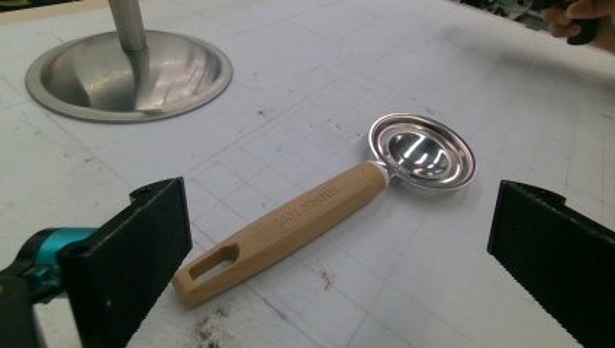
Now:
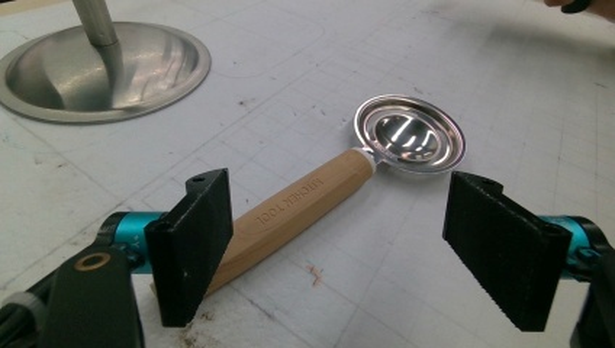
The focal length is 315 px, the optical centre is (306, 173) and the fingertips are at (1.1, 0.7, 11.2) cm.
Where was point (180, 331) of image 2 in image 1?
[196, 324]
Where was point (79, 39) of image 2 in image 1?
[111, 44]
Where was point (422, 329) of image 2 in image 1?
[430, 339]
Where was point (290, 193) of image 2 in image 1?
[307, 199]
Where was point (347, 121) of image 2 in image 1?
[361, 135]
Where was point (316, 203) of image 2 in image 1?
[332, 211]
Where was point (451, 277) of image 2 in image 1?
[459, 291]
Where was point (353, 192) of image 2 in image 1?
[365, 203]
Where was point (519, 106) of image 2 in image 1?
[527, 131]
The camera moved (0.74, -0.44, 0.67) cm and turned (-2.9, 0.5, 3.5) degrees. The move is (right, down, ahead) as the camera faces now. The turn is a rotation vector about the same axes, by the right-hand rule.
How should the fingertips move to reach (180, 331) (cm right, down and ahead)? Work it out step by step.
In image 1: (196, 324)
Lens distortion: small
With the camera's turn undone = (196, 324) rotated by (2.9, -0.5, -3.5) degrees = (204, 312)
Disparity in x = 204 - 180 = 24 px
Pixels from centre = 204 - 306 = -102 px
Depth = (focal length × move right - pixels from centre × move ahead) / disparity = (315 × 0.74 - (-102) × 0.67) / 24 = (233.1 - (-68.34)) / 24 = 301.44 / 24 = 12.6 cm
Right of the camera = (x - centre x) × depth / focal length = (180 - 306) × 12.6 / 315 = -5.0 cm
Down from the camera = (y - centre y) × depth / focal length = (331 - 173) × 12.6 / 315 = 6.3 cm
From the fingertips = (right, down, depth) - fingertips = (-5.0, 6.3, 12.6) - (1.1, 0.7, 11.2) = (-6.1, 5.6, 1.4) cm
If I closed now, would that point be between the fingertips? no
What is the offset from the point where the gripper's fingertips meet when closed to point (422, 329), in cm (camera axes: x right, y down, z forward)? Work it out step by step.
In image 1: (430, 339)
Lens distortion: small
With the camera's turn undone = (430, 339) rotated by (2.9, -0.5, -3.5) degrees = (433, 311)
Disparity in y = 311 - 329 = -18 px
Pixels from centre = 311 - 173 = 138 px
Depth = (focal length × move down - pixels from centre × move ahead) / disparity = (315 × (-0.44) - 138 × 0.67) / (-18) = (-138.6 - 92.46) / (-18) = -231.06 / (-18) = 12.8 cm
Right of the camera = (x - centre x) × depth / focal length = (422 - 306) × 12.8 / 315 = 4.7 cm
Down from the camera = (y - centre y) × depth / focal length = (329 - 173) × 12.8 / 315 = 6.3 cm
From the fingertips = (right, down, depth) - fingertips = (4.7, 6.3, 12.8) - (1.1, 0.7, 11.2) = (3.6, 5.6, 1.6) cm
If I closed now, would that point be between the fingertips? no
